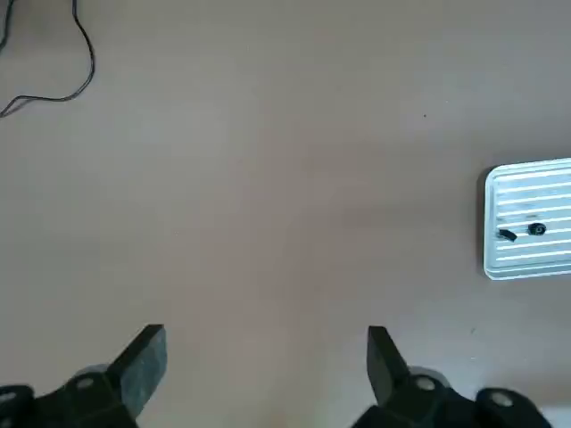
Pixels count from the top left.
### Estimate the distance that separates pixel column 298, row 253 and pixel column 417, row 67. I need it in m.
0.352 metres

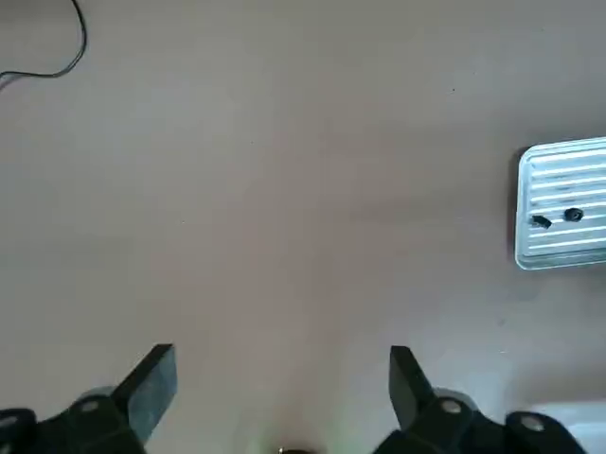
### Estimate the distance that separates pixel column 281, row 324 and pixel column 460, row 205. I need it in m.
0.352 metres

